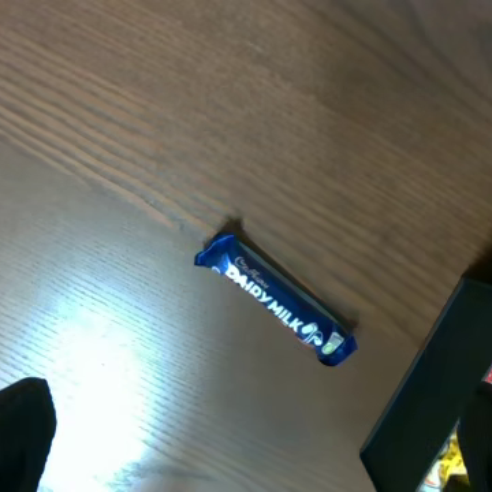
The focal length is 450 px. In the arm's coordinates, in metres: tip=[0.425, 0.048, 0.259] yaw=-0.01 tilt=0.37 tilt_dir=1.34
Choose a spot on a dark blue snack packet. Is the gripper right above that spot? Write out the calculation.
Dark blue snack packet: at (227, 257)
Where the gripper would land: (223, 262)
Gap right in the image ≈ 0.002 m
Gap up in the image ≈ 0.004 m
Image right, in the arm's axes = (cos(yaw), sin(yaw)) = (cos(-0.01), sin(-0.01)) = (1.000, -0.010)
Image up, in the arm's axes = (-sin(yaw), cos(yaw)) = (0.010, 1.000)
Move = gap right × image right + gap up × image up = 0.002 × (1.000, -0.010) + 0.004 × (0.010, 1.000) = (0.002, 0.004) m
Goal = tip + move = (0.425, 0.048) + (0.002, 0.004) = (0.427, 0.052) m
Length of the move = √(0.002² + 0.004²) = 0.004 m
Lined up (within 0.02 m)? 0.004 < 0.02, so yes
